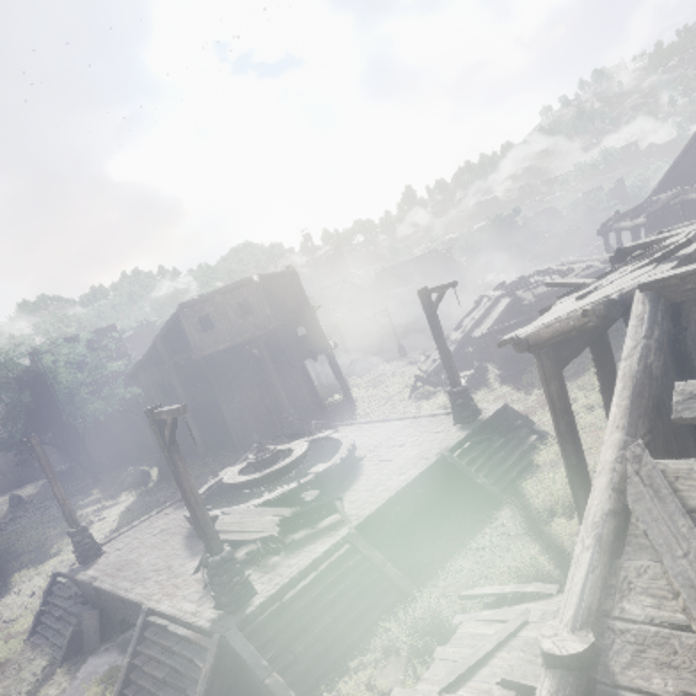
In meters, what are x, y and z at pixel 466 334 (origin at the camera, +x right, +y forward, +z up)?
(7.02, 33.39, 0.70)

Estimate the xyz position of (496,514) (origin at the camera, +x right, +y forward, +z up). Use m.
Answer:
(4.08, 15.27, -4.59)

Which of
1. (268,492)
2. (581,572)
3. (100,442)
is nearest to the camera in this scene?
(581,572)

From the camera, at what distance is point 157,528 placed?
20.7 metres

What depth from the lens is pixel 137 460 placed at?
45900mm

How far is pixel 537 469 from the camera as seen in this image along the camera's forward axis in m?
17.2

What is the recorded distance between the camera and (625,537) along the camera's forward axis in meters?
6.14

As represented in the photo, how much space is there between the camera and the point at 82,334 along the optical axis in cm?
4064

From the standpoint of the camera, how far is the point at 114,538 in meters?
21.4

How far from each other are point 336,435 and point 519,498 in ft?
25.6

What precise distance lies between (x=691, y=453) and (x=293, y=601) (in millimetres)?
8585

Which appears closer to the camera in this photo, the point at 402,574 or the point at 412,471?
the point at 402,574

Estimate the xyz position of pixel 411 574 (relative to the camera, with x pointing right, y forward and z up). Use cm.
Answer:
(160, 1402, -573)

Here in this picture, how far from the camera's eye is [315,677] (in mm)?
11167

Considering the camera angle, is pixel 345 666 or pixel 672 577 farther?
pixel 345 666

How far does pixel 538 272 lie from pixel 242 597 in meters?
31.4

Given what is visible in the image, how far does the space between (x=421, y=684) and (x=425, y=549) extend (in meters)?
6.62

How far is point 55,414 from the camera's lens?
39.5m

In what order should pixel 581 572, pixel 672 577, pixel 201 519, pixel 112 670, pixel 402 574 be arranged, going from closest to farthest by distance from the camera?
pixel 672 577 → pixel 581 572 → pixel 201 519 → pixel 402 574 → pixel 112 670

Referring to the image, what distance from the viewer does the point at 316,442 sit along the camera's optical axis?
21.9m

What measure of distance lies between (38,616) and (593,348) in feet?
64.6

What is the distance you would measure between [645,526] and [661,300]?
382 centimetres

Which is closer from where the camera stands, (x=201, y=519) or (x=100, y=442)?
(x=201, y=519)
